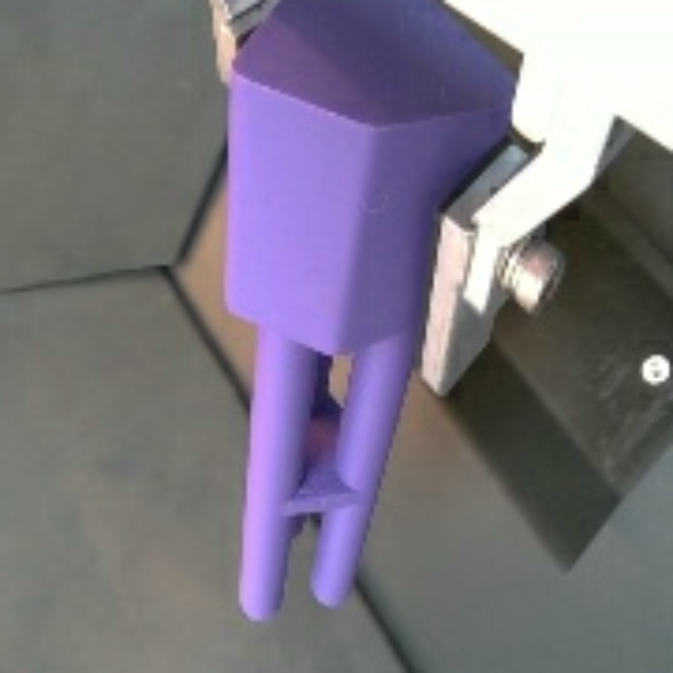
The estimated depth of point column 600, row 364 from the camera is 28.2 cm.
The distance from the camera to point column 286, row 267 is 12.0 cm.
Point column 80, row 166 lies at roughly 40.8 cm from the camera.
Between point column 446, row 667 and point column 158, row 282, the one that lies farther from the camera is point column 158, row 282.
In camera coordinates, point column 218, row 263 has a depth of 42.5 cm.
